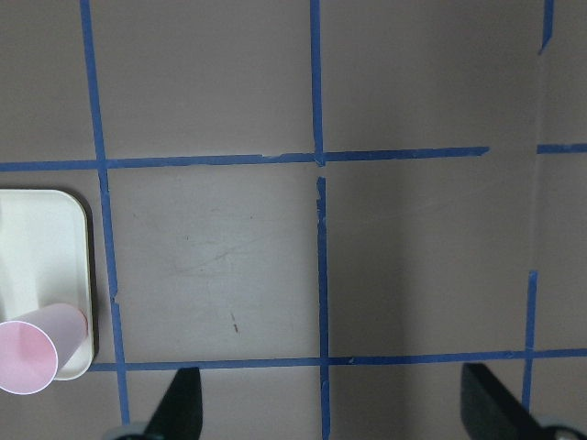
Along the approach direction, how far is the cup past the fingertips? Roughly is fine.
29 centimetres
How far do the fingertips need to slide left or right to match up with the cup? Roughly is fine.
31 centimetres to the left
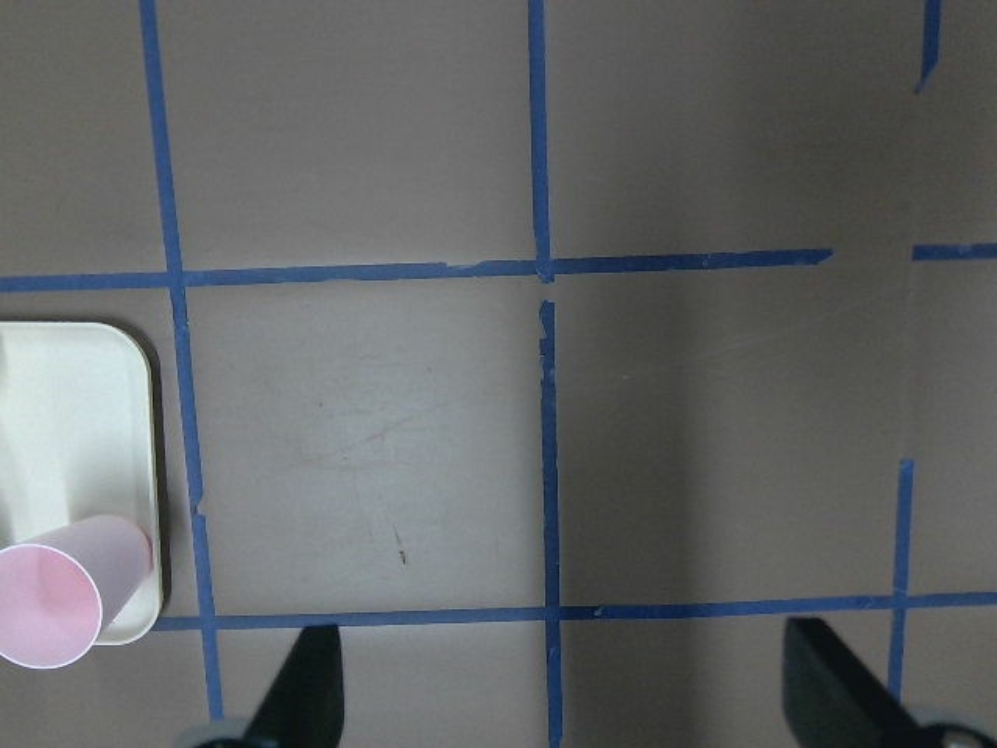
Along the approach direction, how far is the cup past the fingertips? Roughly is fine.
29 centimetres
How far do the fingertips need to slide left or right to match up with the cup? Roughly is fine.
31 centimetres to the left
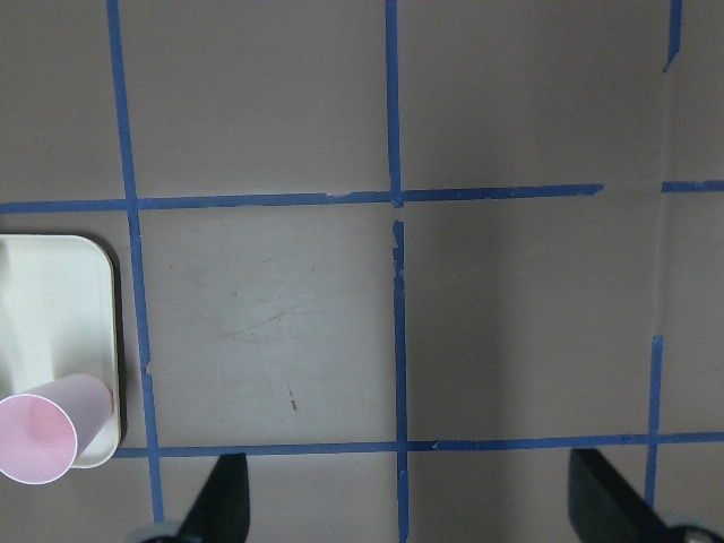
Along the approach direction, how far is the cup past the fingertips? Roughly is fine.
31 centimetres
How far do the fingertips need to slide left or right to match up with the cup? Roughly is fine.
30 centimetres to the left
